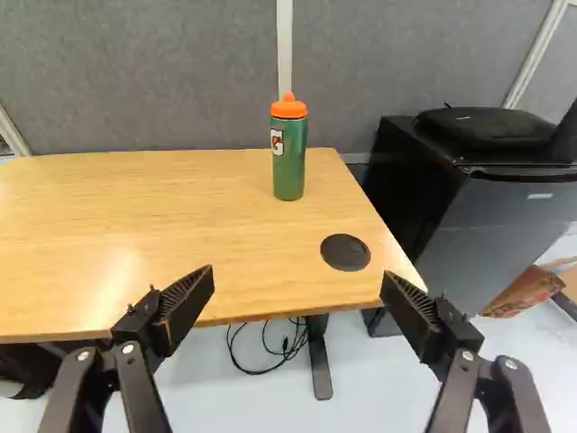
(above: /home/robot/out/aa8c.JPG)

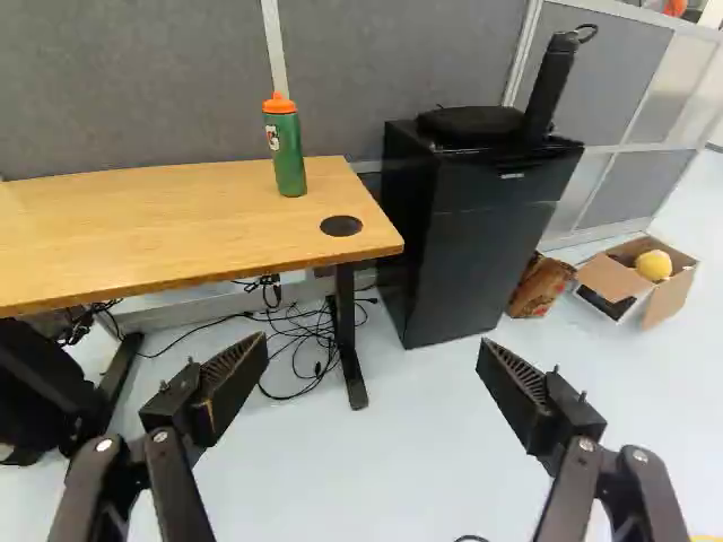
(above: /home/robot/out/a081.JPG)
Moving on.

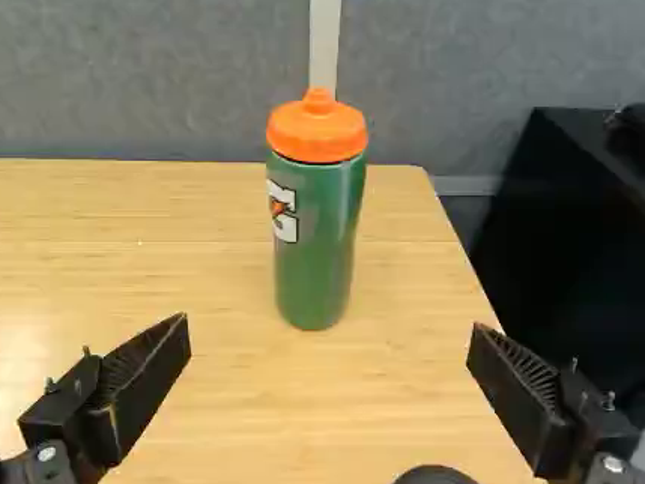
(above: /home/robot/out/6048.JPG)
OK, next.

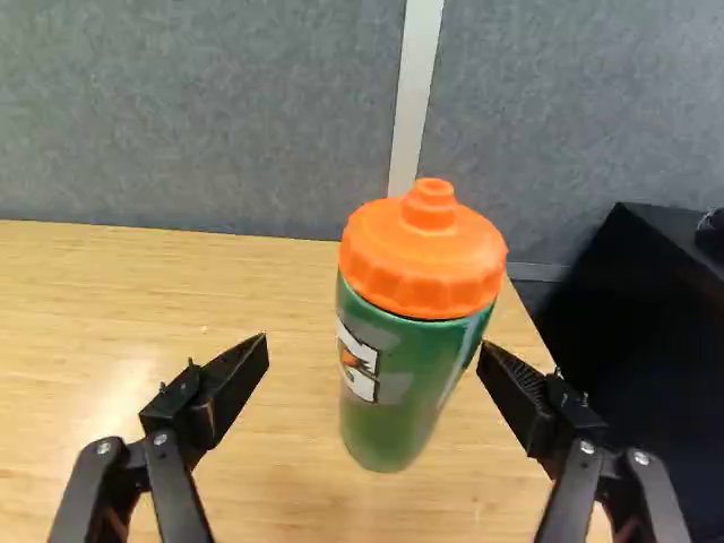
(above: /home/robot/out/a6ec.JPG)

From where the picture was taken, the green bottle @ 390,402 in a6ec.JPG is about 0.14 m away.
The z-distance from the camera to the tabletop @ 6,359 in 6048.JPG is 0.33 m.
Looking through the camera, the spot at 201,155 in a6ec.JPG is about 0.41 m away.
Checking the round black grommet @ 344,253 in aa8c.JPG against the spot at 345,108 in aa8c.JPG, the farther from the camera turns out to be the spot at 345,108 in aa8c.JPG.
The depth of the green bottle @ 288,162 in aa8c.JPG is 0.47 m.
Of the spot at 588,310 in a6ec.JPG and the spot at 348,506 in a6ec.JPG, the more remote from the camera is the spot at 588,310 in a6ec.JPG.
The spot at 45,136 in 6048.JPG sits 0.59 m from the camera.
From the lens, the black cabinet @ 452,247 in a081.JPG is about 0.87 m away.
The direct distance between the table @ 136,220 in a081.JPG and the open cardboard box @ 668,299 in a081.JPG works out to 2.06 m.
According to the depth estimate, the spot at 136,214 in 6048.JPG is 0.49 m from the camera.
